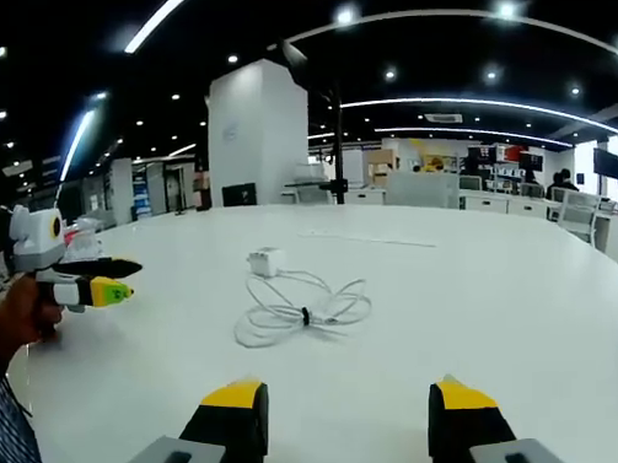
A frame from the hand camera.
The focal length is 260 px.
Which sits closer to the camera, the point at 426,225 or the point at 156,371, in this frame? Format: JSON
Answer:
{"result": "point at 156,371"}
Now determine: the point at 402,178 or the point at 204,313, which is farther from the camera? Format: JSON
Answer:
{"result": "point at 402,178"}
Give the depth of the point at 532,145 relative to the camera. Use inches. Format: JSON
Answer:
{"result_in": 169}
